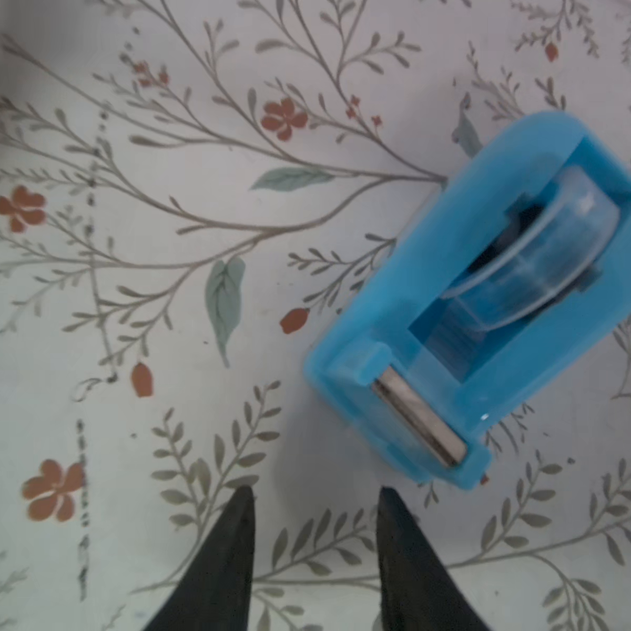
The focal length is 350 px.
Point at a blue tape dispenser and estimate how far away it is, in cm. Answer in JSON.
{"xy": [528, 261], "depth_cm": 7.7}
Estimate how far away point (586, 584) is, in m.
0.119
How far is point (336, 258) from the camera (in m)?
0.123
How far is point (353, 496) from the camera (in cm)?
11.3
